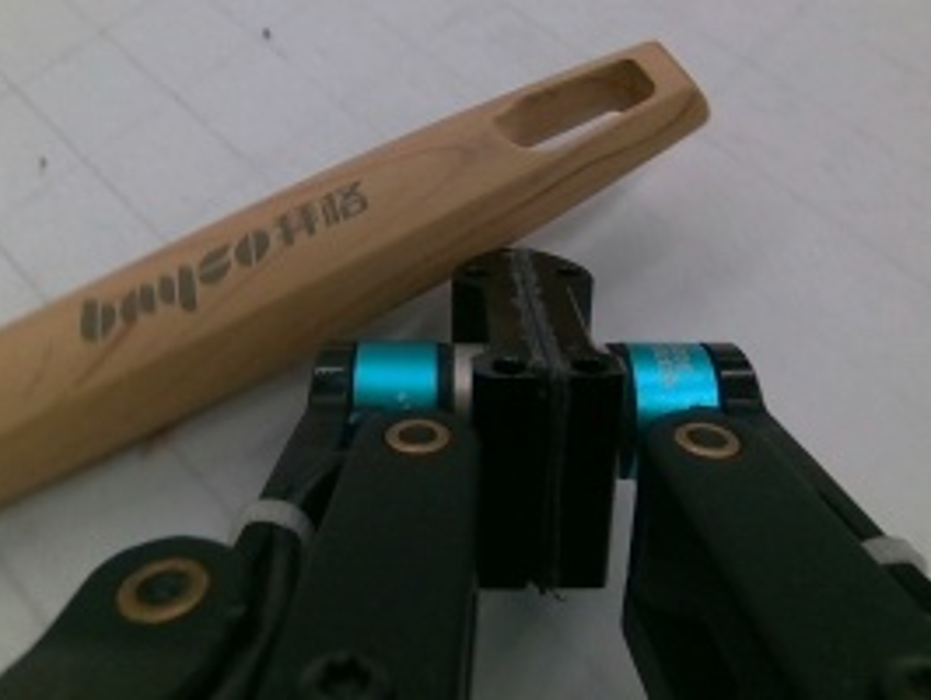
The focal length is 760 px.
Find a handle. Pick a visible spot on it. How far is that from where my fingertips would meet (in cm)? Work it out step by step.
Where the fingertips would meet: at (506, 330), depth ≈ 11.4 cm
Handle: at (278, 281), depth ≈ 9.9 cm
Ahead = object depth - fingertip depth = 9.9 - 11.4 = -1.5 cm
Right of the fingertips ≈ -3.1 cm
Down from the fingertips ≈ -0.7 cm
Distance = sqrt(ahead^2 + right^2 + down^2) = sqrt((-1.5)^2 + (-3.1)^2 + (-0.7)^2) = 3.5 cm
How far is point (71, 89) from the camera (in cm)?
14.2
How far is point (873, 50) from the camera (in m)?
0.145
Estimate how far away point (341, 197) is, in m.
0.102
